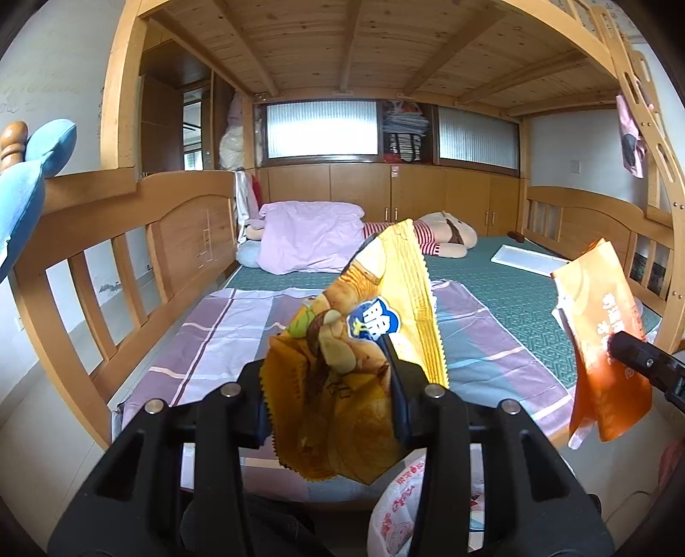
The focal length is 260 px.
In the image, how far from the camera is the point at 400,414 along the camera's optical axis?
74 mm

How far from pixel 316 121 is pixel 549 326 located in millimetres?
1652

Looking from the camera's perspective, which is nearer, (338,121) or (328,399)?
(328,399)

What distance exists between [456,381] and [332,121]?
1.61m

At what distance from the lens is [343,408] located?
0.09 m

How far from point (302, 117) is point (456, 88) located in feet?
3.26

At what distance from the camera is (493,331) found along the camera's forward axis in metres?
0.63

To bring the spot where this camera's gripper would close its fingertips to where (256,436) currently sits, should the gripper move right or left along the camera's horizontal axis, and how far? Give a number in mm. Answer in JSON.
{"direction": "left", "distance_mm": 22}

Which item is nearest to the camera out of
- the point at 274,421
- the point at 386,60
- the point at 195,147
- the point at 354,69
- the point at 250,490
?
the point at 274,421

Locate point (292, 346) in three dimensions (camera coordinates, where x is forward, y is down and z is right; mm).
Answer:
(91, 25, -14)

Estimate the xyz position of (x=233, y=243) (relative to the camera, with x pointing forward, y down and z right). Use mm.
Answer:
(1216, -157, -482)

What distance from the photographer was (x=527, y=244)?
1.48 meters

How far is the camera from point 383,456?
0.08 metres

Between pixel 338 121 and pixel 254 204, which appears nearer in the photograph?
pixel 254 204

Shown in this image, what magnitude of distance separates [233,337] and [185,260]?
32.2 centimetres

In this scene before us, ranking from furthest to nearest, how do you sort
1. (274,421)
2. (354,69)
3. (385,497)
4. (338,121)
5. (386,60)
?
(338,121)
(354,69)
(386,60)
(385,497)
(274,421)

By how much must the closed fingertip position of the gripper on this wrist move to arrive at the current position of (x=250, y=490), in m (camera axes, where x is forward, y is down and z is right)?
(0.159, 0.297, -0.126)

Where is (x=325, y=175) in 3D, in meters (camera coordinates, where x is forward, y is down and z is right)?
(1.551, -0.621, -0.042)

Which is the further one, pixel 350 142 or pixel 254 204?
pixel 350 142

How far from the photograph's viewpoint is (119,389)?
406 millimetres

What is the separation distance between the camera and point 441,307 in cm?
77.2

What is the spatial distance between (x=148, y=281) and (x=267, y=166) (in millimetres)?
1164

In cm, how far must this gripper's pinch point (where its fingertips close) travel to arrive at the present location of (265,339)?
56.7

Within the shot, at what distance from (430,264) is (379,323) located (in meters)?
1.13

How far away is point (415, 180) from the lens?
1562mm

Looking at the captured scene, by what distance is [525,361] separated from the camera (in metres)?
0.49

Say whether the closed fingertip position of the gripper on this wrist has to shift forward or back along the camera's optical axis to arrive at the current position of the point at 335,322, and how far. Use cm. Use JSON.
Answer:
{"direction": "back", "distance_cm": 3.6}
